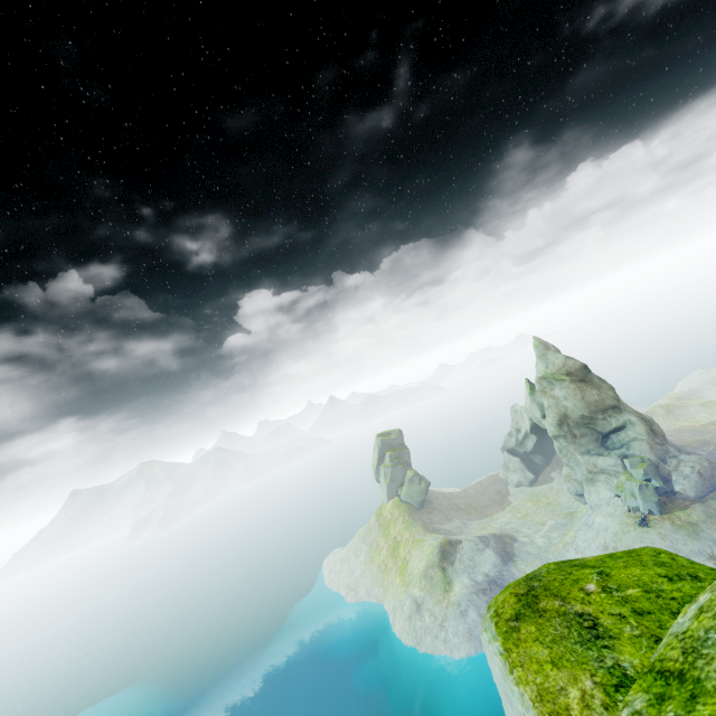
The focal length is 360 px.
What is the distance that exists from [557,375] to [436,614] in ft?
144

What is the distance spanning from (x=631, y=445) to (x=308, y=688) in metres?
68.0

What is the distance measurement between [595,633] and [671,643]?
1.30 meters

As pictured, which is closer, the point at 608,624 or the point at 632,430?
the point at 608,624

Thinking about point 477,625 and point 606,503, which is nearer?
point 477,625

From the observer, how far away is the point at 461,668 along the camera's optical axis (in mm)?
46688

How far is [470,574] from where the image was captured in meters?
56.2

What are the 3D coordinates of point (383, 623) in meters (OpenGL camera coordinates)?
(4.44, -46.83, -63.09)

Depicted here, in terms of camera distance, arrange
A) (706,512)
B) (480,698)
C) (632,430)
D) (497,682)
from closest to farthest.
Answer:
1. (497,682)
2. (480,698)
3. (706,512)
4. (632,430)

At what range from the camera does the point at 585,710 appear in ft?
4.99

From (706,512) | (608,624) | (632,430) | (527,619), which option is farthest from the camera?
(632,430)

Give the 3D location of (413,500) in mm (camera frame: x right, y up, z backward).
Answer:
(11834, -30480, -76500)

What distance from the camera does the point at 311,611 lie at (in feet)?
249

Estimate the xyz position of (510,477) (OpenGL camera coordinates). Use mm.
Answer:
(33405, -26063, -78312)

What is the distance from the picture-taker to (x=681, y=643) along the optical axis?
81 centimetres

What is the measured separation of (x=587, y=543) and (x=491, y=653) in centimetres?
6493

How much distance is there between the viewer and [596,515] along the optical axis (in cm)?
5462

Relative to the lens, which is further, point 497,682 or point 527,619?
point 497,682

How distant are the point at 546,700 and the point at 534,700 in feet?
0.23

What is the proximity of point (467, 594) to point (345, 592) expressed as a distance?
3221 centimetres

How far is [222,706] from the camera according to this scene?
64500mm

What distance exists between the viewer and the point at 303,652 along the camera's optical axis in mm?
68188

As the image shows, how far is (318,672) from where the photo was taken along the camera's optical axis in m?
63.2
